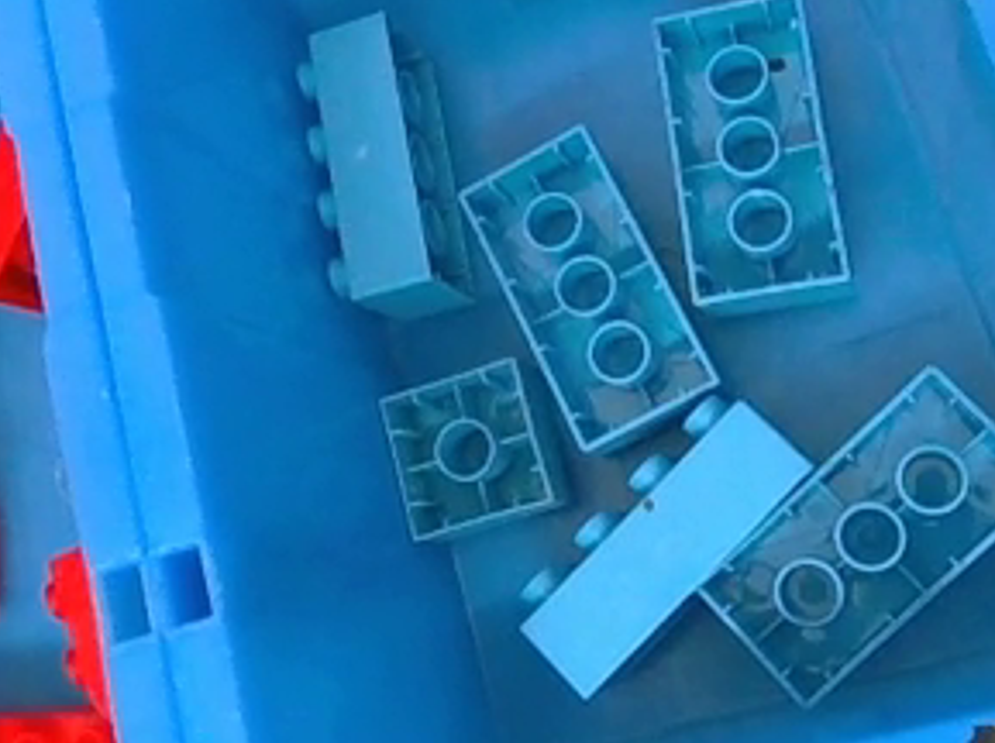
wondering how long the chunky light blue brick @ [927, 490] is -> 6.2 cm
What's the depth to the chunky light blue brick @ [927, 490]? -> 25.7 cm
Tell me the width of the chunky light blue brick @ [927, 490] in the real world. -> 3.1 cm
